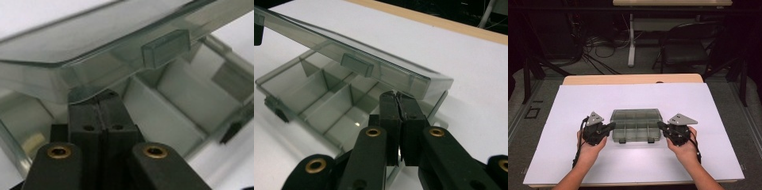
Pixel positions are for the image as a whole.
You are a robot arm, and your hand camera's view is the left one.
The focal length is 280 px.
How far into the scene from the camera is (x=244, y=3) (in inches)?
5.57

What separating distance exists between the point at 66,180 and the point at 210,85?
0.182 m

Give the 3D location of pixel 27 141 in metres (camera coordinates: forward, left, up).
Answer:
(0.191, 0.071, -0.034)

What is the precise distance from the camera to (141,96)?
20.5 cm

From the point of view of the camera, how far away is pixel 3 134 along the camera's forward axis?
149 mm

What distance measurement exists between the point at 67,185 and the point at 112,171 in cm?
1.9

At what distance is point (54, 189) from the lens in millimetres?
56

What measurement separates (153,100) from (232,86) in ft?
0.306

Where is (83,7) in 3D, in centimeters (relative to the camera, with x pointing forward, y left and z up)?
(32.1, 5.1, 10.0)

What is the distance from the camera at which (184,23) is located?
0.355 ft

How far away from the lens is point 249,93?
25.2cm

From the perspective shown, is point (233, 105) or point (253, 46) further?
point (253, 46)

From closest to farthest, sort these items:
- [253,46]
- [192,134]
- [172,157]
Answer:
[172,157], [192,134], [253,46]

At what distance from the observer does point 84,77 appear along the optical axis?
76mm

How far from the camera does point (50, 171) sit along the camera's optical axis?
0.060m

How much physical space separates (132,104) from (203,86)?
56mm

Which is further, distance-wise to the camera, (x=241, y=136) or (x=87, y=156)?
(x=241, y=136)
